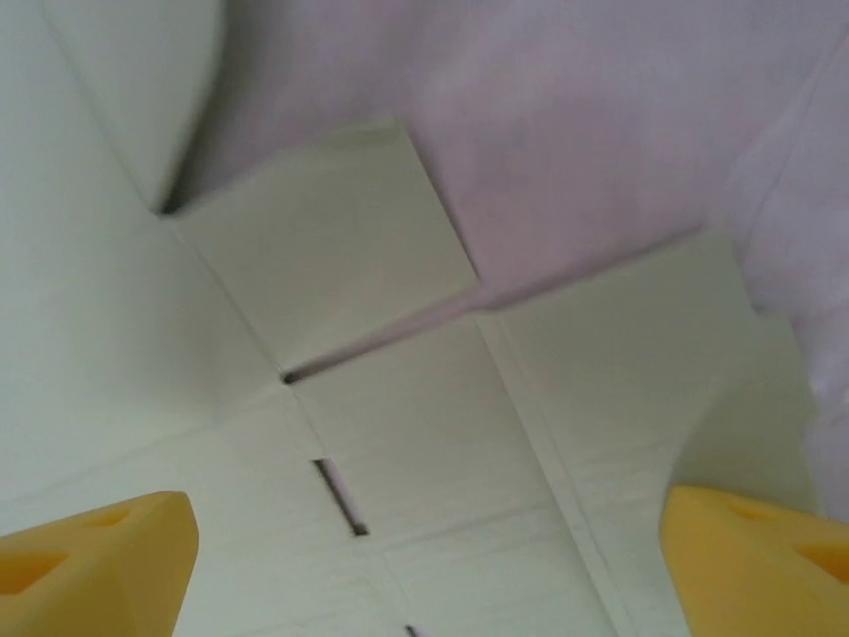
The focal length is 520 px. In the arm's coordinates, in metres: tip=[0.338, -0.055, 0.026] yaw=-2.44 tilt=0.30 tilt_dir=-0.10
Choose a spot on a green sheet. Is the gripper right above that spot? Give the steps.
Green sheet: pixel (399, 438)
Spot straight below the gripper: (440, 476)
Gap right in the picture ≈ -0.008 m
Gap up in the picture ≈ 0.008 m
Picture right, in the arm's axes = (cos(yaw), sin(yaw)) = (cos(-2.44), sin(-2.44)) = (-0.764, -0.645)
Picture up, in the arm's axes = (-sin(yaw), cos(yaw)) = (0.645, -0.764)
Move = gap right * picture right + gap up * picture up = -0.008 * (-0.764, -0.645) + 0.008 * (0.645, -0.764) = (0.011, -0.001) m
New position = tip + move = (0.338, -0.055) + (0.011, -0.001) = (0.349, -0.056) m
Distance to move = sqrt(0.011^2 + (-0.001)^2) = 0.011 m
Lined up (within 0.02 m)? 0.011 < 0.02, so yes
